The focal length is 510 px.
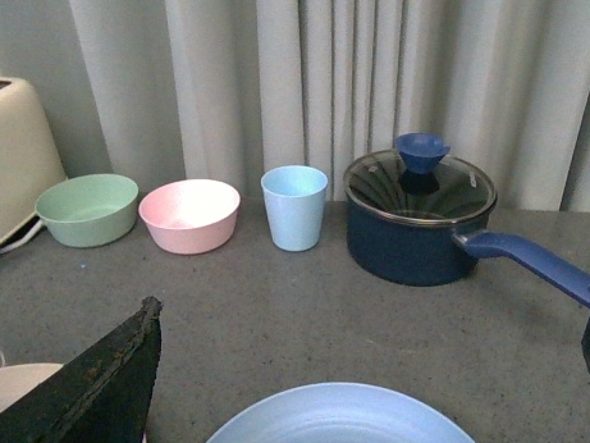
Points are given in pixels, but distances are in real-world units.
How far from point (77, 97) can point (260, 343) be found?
0.44 m

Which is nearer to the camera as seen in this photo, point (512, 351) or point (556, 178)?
point (512, 351)

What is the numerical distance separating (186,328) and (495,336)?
297mm

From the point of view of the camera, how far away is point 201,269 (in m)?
0.58

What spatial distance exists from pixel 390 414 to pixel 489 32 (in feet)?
1.42

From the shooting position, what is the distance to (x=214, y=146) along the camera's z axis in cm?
68.0

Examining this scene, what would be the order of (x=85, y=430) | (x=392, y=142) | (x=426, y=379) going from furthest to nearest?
(x=392, y=142) → (x=426, y=379) → (x=85, y=430)

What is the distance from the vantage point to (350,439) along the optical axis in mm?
380

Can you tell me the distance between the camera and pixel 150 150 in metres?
0.72

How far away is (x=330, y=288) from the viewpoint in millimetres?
546

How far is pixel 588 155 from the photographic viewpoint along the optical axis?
0.64m

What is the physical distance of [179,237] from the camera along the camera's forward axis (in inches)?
23.00

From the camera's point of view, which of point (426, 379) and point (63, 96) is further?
point (63, 96)

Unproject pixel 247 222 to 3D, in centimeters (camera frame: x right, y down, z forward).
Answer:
(-6.0, 0.1, 66.6)

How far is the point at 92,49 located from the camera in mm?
620

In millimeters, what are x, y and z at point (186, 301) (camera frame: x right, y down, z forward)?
(-111, 82, 534)

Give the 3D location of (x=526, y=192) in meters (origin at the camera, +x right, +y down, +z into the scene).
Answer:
(0.321, -0.040, 0.686)

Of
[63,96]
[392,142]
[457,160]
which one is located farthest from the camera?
[63,96]

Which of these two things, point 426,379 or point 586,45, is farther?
point 586,45

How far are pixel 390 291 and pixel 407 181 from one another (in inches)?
4.88

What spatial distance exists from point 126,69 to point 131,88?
25mm

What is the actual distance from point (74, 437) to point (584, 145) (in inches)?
28.13

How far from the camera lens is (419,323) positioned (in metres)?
0.50
